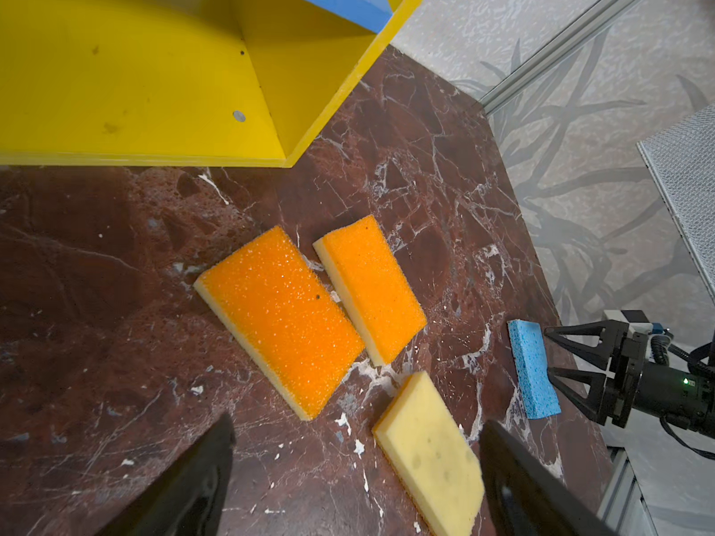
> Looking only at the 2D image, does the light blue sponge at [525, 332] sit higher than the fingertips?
Yes.
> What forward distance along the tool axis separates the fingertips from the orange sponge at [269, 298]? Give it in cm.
Approx. 11.3 cm.
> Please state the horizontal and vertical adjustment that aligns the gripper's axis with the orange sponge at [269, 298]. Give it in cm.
In the gripper frame, pointing the fingers straight at the orange sponge at [269, 298] calls for a shift of 5.6 cm to the left and 2.2 cm down.
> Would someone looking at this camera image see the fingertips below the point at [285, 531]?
No.
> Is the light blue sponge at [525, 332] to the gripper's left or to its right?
My answer: right.
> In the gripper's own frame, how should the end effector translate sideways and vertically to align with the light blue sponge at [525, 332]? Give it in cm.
It's 24.9 cm to the right and 18.6 cm down in the gripper's frame.
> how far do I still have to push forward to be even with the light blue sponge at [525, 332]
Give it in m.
0.284 m forward.
